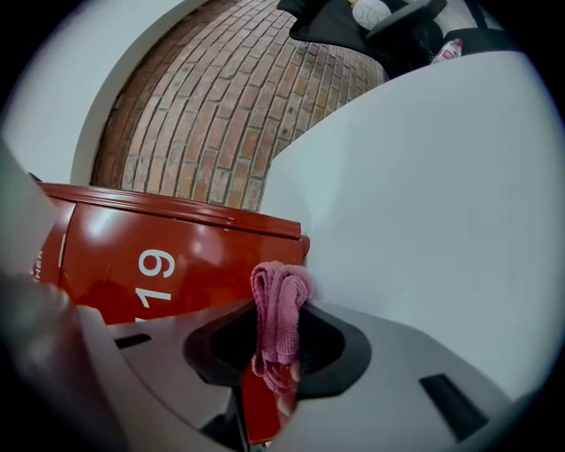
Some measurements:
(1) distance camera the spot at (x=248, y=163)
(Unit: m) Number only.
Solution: 0.438
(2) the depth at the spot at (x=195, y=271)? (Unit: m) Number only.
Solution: 0.105
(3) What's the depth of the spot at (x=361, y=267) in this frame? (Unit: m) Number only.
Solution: 0.108
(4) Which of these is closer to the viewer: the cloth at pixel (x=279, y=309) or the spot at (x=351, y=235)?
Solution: cloth at pixel (x=279, y=309)
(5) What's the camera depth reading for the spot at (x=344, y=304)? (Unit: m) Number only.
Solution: 0.114
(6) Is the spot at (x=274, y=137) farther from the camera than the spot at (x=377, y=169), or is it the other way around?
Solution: spot at (x=274, y=137)
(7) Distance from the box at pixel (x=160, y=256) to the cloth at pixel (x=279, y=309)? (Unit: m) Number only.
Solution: 0.112
